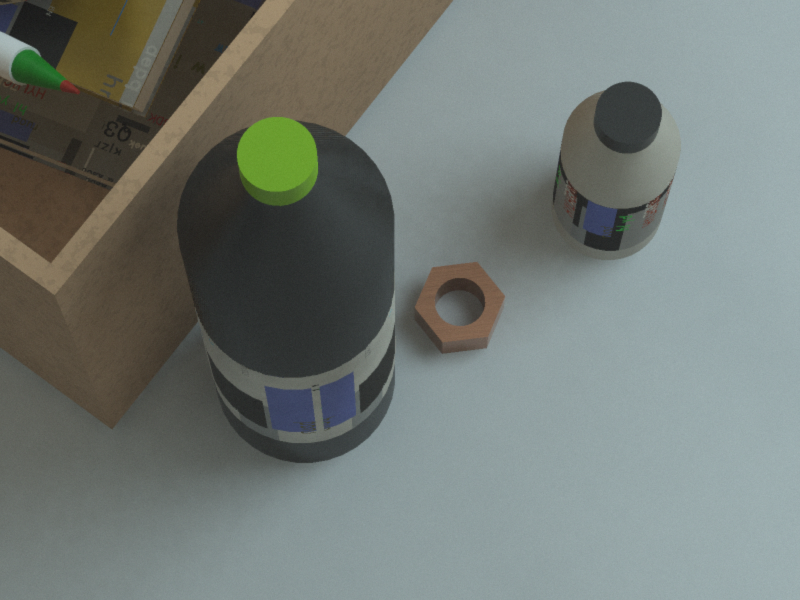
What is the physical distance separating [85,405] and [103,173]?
117 millimetres

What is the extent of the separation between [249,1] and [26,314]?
247 millimetres

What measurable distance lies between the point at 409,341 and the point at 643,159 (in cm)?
16.2

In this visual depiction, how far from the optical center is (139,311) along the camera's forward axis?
117.5cm

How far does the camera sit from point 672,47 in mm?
1323

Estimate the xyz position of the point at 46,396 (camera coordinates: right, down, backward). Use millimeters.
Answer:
(-173, 47, -1269)

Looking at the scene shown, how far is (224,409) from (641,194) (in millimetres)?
226

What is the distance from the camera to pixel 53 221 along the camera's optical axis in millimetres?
1290

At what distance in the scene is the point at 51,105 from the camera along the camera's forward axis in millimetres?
1291

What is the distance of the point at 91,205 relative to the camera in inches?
50.87

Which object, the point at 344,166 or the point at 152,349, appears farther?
the point at 152,349

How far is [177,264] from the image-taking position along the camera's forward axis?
1182 mm

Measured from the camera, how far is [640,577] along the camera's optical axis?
124.2cm

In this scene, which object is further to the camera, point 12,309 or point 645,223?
point 645,223

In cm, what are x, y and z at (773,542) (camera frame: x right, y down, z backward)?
(17.9, 11.6, -124.8)

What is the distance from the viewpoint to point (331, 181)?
1006mm

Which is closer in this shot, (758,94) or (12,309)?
(12,309)
